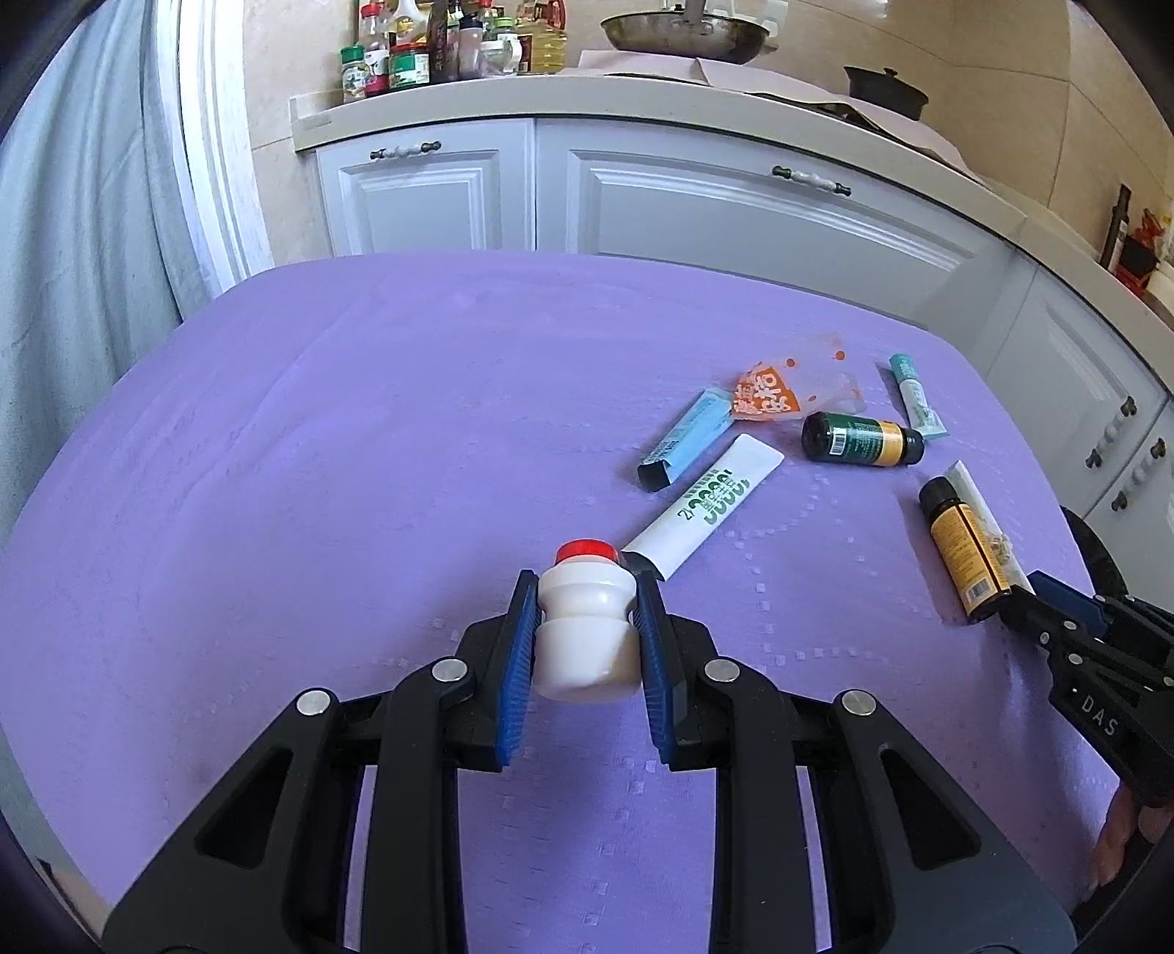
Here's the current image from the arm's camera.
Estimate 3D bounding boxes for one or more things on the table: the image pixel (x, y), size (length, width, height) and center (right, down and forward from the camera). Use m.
- light blue tube: [709, 417]; [0.081, 0.020, 0.017]; [0.050, -0.022, 0.196] m

